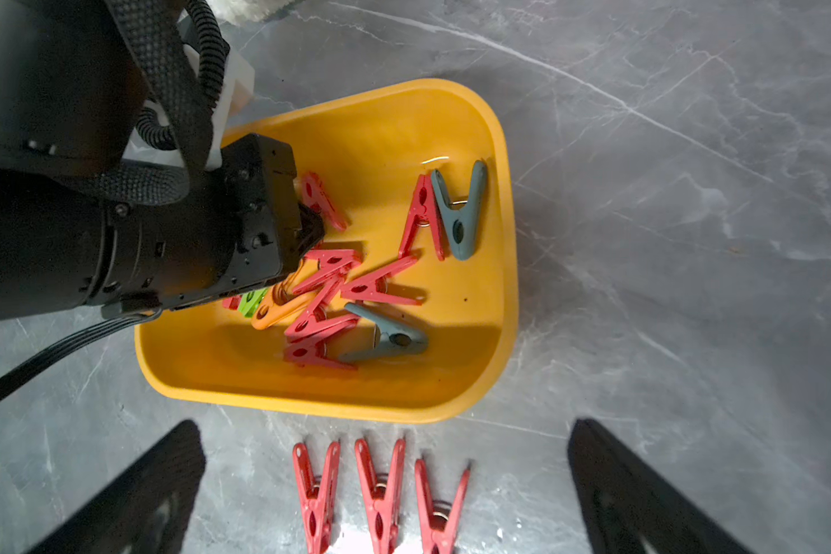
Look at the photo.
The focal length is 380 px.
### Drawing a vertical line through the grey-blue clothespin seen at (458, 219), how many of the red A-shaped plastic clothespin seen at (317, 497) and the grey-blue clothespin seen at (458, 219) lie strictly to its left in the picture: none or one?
one

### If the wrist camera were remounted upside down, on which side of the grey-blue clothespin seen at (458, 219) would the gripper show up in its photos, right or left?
right

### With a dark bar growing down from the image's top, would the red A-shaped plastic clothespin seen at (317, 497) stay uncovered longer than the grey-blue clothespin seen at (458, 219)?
yes

